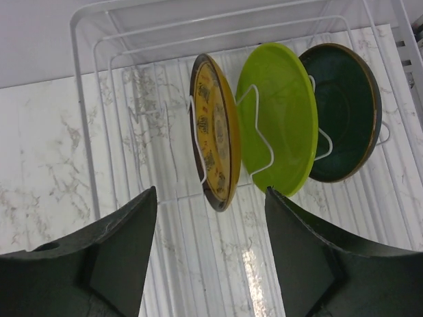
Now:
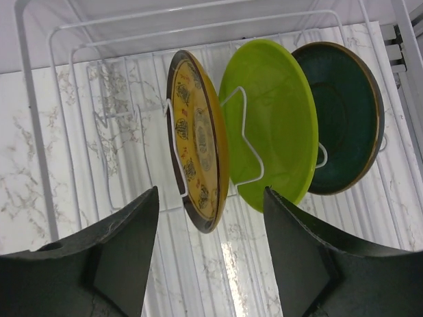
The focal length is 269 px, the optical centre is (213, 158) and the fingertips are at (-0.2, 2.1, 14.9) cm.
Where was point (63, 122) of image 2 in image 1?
[103, 120]
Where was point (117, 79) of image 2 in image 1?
[147, 82]
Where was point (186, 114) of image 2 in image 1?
[206, 111]
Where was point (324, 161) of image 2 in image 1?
[329, 151]
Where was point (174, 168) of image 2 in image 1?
[195, 159]
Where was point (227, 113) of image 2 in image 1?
[243, 110]
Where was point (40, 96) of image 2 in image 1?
[86, 97]
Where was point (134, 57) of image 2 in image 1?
[162, 63]
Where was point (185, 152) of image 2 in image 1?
[205, 145]
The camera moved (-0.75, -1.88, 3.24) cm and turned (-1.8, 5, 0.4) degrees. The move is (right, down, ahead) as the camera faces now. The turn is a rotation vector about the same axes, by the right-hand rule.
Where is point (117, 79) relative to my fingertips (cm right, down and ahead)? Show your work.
Same point in image 1: (147, 82)
Lens distortion: small
With the camera's turn undone = (147, 82) rotated by (1.8, -5, -0.4) degrees = (120, 71)
Shift in y = 71 − 79 = -8 px, too small to triangulate
Depth ≈ 31.1 cm
Right of the camera = (x − centre x) × depth ÷ focal length = (117 − 213) × 31.1 ÷ 269 = -11.1 cm
Down from the camera = (y − centre y) × depth ÷ focal length = (79 − 158) × 31.1 ÷ 269 = -9.1 cm
From the fingertips = (right, down, depth) − fingertips = (-11.1, -9.1, 31.1) − (-0.2, 2.1, 14.9) = (-10.9, -11.2, 16.2) cm
Would closing now pinch that exact spot? no
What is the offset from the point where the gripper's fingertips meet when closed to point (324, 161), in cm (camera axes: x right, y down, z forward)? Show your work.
Same point in image 1: (329, 151)
Lens distortion: small
With the camera's turn undone = (329, 151) rotated by (1.8, -5, -0.4) degrees = (302, 142)
Shift in x = 302 − 324 = -22 px
Pixels from centre = 302 − 213 = 89 px
Depth = (focal length × move right − pixels from centre × move ahead) ÷ shift = (269 × (-0.75) − 89 × 3.24) ÷ (-22) = (-201.75 − 288.36) ÷ (-22) = -490.11 ÷ (-22) = 22.3 cm
Right of the camera = (x − centre x) × depth ÷ focal length = (324 − 213) × 22.3 ÷ 269 = 9.2 cm
Down from the camera = (y − centre y) × depth ÷ focal length = (161 − 158) × 22.3 ÷ 269 = 0.2 cm
From the fingertips = (right, down, depth) − fingertips = (9.2, 0.2, 22.3) − (-0.2, 2.1, 14.9) = (9.4, -1.9, 7.4) cm
Would closing now pinch that exact spot? no
